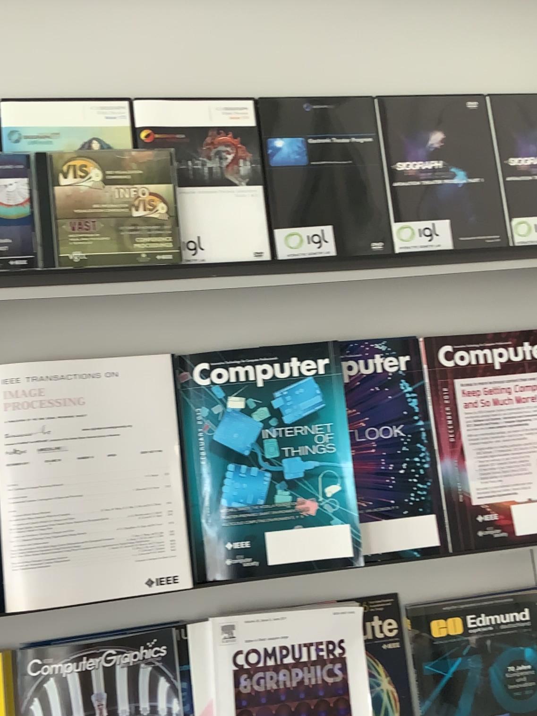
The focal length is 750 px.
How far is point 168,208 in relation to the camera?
80 centimetres

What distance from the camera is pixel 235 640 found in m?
0.99

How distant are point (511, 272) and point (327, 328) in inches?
10.7

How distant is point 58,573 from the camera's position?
0.83 metres

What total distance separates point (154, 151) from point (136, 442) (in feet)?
1.07

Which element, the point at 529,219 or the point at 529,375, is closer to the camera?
the point at 529,219

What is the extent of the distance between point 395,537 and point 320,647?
0.70ft

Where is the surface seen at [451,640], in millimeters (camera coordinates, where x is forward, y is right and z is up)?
(1061, 258, -398)

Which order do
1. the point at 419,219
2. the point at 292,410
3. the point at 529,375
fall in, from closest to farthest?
the point at 419,219 → the point at 292,410 → the point at 529,375

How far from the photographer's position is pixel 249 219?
816mm

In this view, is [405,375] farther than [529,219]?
Yes

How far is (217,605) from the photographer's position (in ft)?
3.29

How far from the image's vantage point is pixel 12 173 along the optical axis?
2.53 ft

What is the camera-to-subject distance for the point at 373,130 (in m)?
0.86

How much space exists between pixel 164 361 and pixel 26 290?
19cm

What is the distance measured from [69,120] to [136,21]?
15cm

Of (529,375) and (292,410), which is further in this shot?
(529,375)

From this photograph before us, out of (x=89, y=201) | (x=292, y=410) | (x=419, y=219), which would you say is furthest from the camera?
(x=292, y=410)

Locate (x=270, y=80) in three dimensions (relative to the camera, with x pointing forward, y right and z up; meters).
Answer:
(0.87, 0.00, 0.32)

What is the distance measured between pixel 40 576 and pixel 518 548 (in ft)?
2.18

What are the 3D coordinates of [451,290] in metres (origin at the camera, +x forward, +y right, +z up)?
(1.02, 0.25, 0.09)

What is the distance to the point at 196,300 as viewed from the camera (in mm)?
956

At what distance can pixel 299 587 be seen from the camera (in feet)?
3.43
